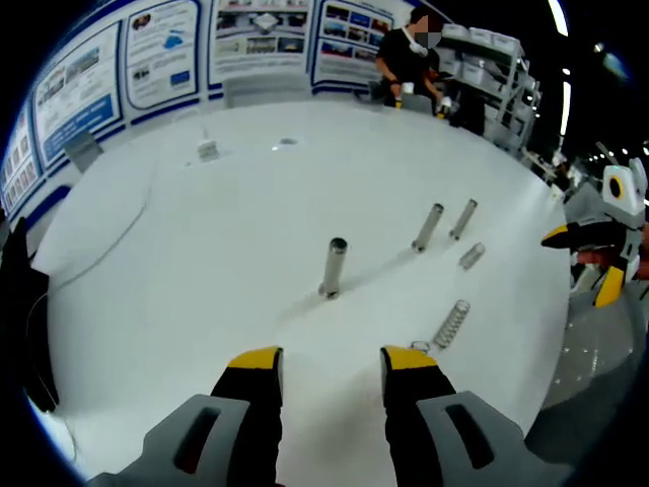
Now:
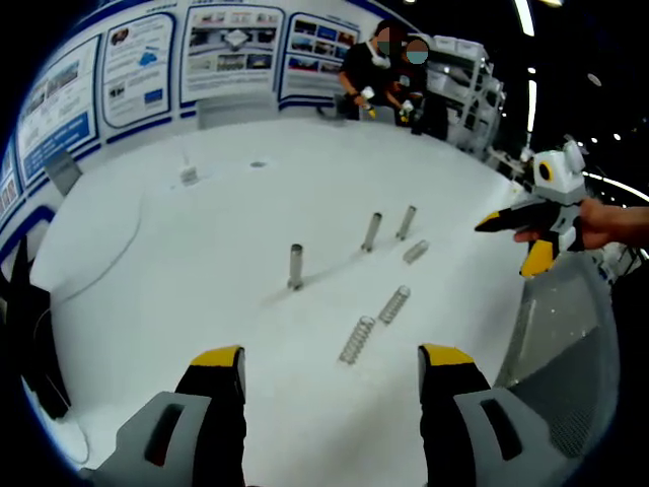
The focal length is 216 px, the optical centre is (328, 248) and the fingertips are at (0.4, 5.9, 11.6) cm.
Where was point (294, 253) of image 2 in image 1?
[334, 250]
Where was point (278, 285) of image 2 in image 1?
[307, 289]
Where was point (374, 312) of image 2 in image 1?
[427, 335]
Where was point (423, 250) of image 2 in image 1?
[479, 254]
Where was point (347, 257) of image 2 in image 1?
[394, 256]
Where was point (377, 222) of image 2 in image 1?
[438, 215]
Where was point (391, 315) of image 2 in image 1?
[449, 338]
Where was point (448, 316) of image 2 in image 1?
[505, 339]
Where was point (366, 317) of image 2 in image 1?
[419, 342]
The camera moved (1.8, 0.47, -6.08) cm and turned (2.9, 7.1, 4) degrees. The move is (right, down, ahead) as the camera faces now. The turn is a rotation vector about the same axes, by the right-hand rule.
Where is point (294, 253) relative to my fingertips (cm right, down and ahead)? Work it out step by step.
Match in image 1: (334, 250)
Lens distortion: small
With the camera's turn undone = (334, 250) rotated by (-2.9, -7.1, -4) degrees = (308, 261)
Shift in x = 308 - 294 = 14 px
Pixels from centre = 308 - 328 = -20 px
Depth = (focal length * move right - pixels from centre * move ahead) / shift = (216 * 1.8 - (-20) * (-6.08)) / 14 = (388.8 - 121.6) / 14 = 267.2 / 14 = 19.1 cm
Right of the camera = (x - centre x) * depth / focal length = (294 - 328) * 19.1 / 216 = -3.0 cm
Down from the camera = (y - centre y) * depth / focal length = (253 - 248) * 19.1 / 216 = 0.4 cm
From the fingertips = (right, down, depth) - fingertips = (-3.0, 0.4, 19.1) - (0.4, 5.9, 11.6) = (-3.4, -5.5, 7.5) cm
Between the fingers? no
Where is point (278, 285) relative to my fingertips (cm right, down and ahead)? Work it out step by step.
Match in image 1: (307, 289)
Lens distortion: small
With the camera's turn undone = (307, 289) rotated by (-2.9, -7.1, -4) degrees = (283, 304)
Shift in y = 304 - 285 = 19 px
Pixels from centre = 304 - 248 = 56 px
Depth = (focal length * move down - pixels from centre * move ahead) / shift = (216 * 0.47 - 56 * (-6.08)) / 19 = (101.52 - (-340.48)) / 19 = 442 / 19 = 23.3 cm
Right of the camera ~ -5.5 cm
Down from the camera ~ 4.1 cm
From the fingertips = (right, down, depth) - fingertips = (-5.5, 4.1, 23.3) - (0.4, 5.9, 11.6) = (-5.9, -1.8, 11.7) cm
Between the fingers? no
